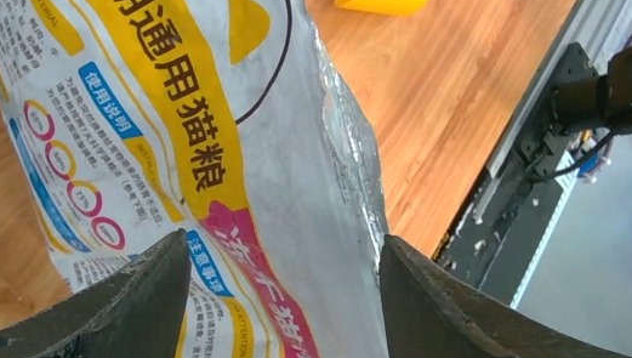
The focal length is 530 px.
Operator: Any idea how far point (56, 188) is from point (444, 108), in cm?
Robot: 43.6 centimetres
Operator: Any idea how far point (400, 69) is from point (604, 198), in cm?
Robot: 38.1 centimetres
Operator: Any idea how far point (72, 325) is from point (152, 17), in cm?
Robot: 12.2 centimetres
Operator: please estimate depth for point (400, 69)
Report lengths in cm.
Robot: 54.3 centimetres
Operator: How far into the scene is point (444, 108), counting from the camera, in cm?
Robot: 57.3 centimetres
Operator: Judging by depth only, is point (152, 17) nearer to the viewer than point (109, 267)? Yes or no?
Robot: Yes
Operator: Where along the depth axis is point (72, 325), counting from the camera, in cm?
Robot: 8.0 centimetres
